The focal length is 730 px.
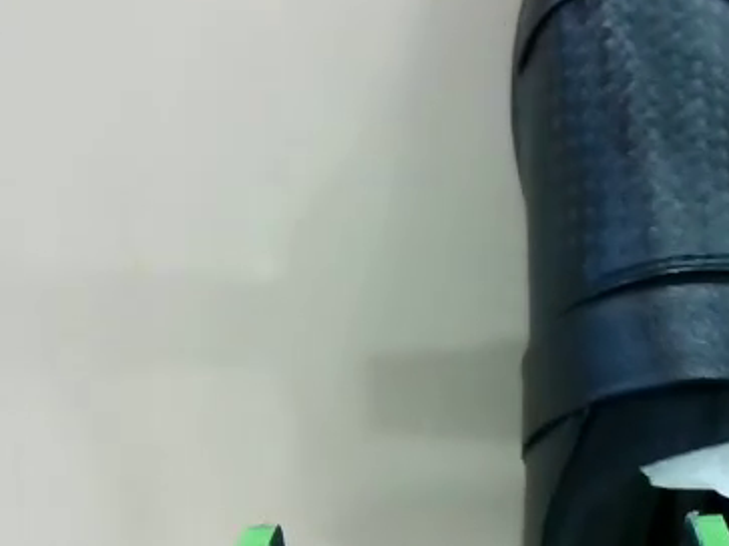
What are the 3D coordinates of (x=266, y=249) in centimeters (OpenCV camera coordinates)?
(-3.2, -0.8, 23.6)

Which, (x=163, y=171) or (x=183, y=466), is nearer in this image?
(x=163, y=171)

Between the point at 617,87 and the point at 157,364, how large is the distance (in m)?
0.18

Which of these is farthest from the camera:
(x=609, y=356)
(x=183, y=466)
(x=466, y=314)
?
(x=183, y=466)

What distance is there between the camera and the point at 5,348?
25.8 centimetres

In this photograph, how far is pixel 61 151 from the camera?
23.7 cm

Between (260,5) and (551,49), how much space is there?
94 millimetres

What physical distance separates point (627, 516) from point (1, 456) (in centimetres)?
24.4

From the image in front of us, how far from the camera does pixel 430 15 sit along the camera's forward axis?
213 millimetres

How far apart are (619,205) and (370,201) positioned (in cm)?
9.2

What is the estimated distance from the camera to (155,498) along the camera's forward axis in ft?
0.87

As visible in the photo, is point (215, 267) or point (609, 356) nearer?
point (609, 356)

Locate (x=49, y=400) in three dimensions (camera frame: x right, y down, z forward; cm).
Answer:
(-12.2, 4.6, 26.0)

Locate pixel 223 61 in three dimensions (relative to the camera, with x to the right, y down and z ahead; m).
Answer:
(-0.046, -0.067, 0.224)

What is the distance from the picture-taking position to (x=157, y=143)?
0.23 metres

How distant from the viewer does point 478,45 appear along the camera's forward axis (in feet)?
0.70

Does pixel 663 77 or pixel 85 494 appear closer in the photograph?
pixel 663 77

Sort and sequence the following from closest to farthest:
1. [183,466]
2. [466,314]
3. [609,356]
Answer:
[609,356] → [466,314] → [183,466]

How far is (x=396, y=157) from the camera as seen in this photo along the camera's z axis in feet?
0.73

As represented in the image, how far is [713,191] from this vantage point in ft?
0.48

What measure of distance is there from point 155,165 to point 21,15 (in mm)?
78

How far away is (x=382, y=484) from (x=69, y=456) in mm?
124

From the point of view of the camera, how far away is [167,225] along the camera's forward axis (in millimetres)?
238
